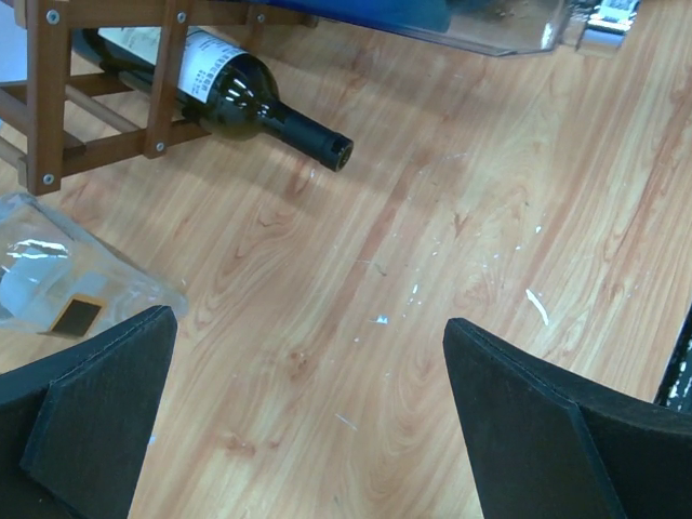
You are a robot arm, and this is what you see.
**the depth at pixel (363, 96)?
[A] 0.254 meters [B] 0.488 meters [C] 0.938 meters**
B

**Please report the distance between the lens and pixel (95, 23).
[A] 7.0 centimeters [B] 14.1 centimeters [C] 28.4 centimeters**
C

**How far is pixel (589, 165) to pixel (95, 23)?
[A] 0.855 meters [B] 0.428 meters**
B

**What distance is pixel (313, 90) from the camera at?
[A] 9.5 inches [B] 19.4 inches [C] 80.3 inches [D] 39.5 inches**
B

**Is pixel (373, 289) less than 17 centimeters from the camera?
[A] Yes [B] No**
B

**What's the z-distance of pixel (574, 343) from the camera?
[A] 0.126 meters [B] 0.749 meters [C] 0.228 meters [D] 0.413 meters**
D

